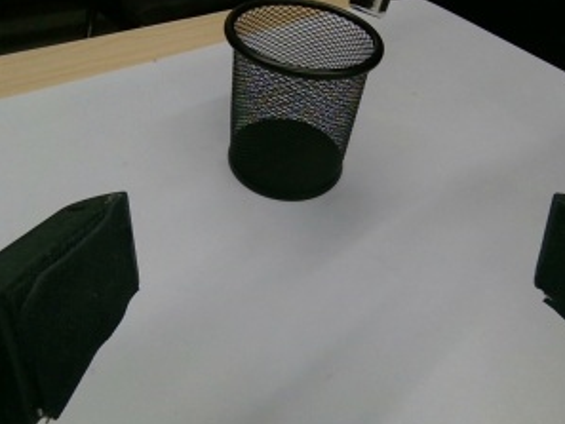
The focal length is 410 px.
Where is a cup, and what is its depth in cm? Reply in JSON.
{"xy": [309, 48], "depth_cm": 28.0}
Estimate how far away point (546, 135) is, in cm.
38.3
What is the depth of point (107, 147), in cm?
28.7
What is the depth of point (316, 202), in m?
0.282
